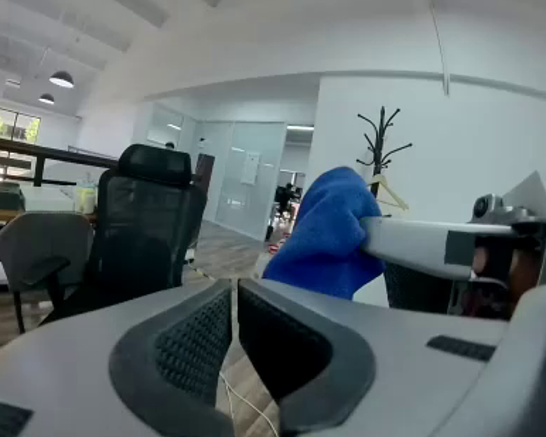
Query: how far away is the coat rack near (379,132) from the camera in this shot
Result: Approximately 1.31 m.
Query: Estimate the real-world distance between the coat rack near (379,132) and the spot at pixel (170,154).
Result: Approximately 1.31 m.
Query: Between the spot at pixel (170,212) and the spot at pixel (258,122), how far is it?
Result: Approximately 3.78 m.
Query: In this picture, how far from the camera is the spot at pixel (95,105)?
Result: Approximately 3.68 m.
